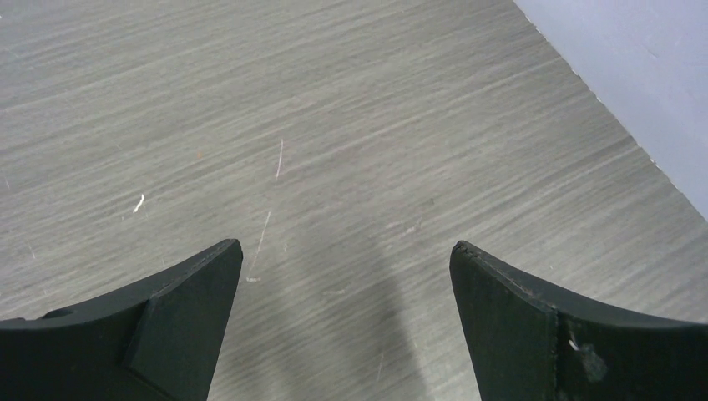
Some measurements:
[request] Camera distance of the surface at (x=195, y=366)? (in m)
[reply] approximately 0.11 m
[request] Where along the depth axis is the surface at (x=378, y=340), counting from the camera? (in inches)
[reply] approximately 8 in
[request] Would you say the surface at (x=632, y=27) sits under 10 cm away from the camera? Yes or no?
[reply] no
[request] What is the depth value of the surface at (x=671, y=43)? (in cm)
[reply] approximately 23 cm
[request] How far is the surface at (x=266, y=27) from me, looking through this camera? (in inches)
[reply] approximately 11 in
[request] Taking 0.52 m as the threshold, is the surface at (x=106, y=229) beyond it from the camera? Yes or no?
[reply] no
